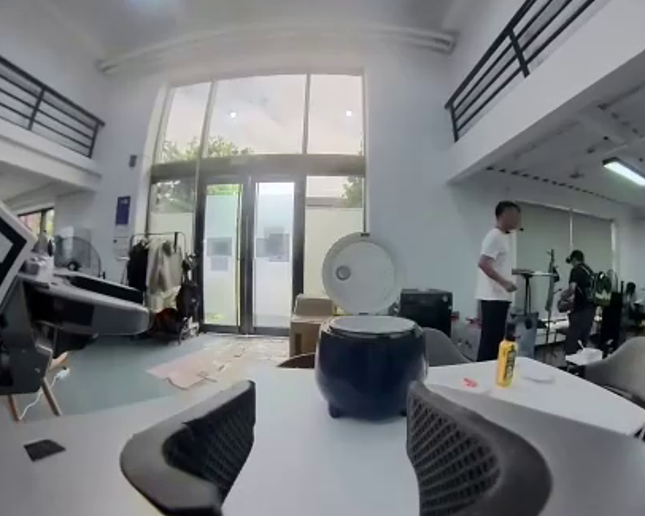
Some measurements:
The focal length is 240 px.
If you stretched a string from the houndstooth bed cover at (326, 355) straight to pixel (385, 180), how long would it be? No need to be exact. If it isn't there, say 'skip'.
skip
How far is pixel (405, 231) from where the picture was taken? No need to be exact.
The depth of pixel (405, 231) is 15 feet.
how much deeper in the frame is pixel (242, 196) than the cooker at (369, 365)
No need to be exact. If it isn't there, say 'skip'.
The depth of pixel (242, 196) exceeds that of the cooker at (369, 365) by 14 feet.
